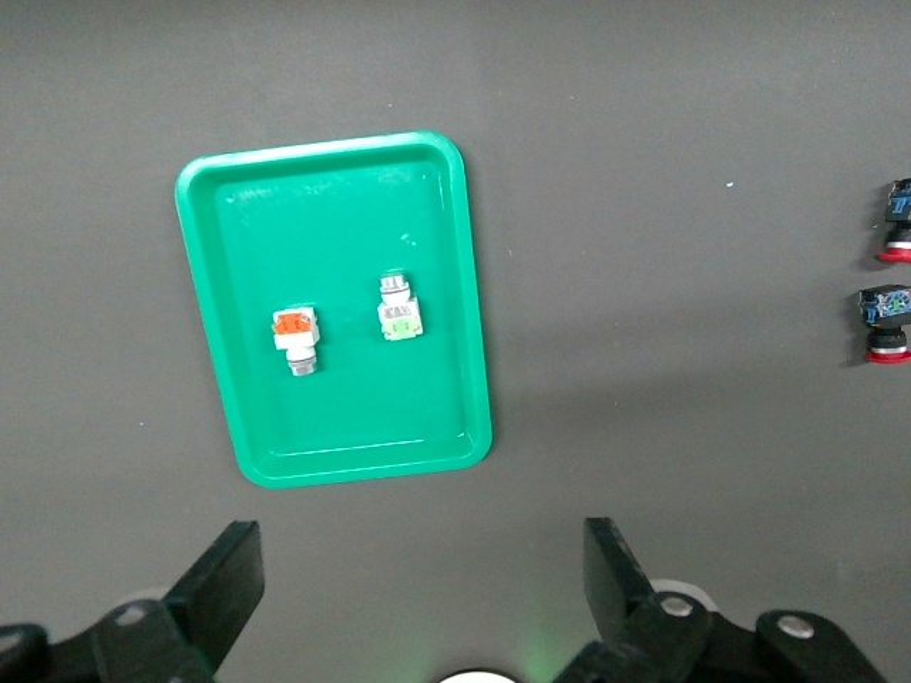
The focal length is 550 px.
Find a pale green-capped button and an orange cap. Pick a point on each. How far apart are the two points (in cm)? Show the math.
Pale green-capped button: at (400, 306), depth ≈ 52.4 cm
Orange cap: at (295, 337), depth ≈ 53.1 cm
Offset across the image ≈ 10.6 cm
Depth offset = 53.1 - 52.4 = 0.7 cm
Straight-line distance = √(offset across the image² + depth offset²) = √(10.6² + 0.7²) = 10.6 cm
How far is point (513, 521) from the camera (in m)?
0.62
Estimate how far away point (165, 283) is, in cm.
54.3
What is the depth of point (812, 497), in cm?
62.0
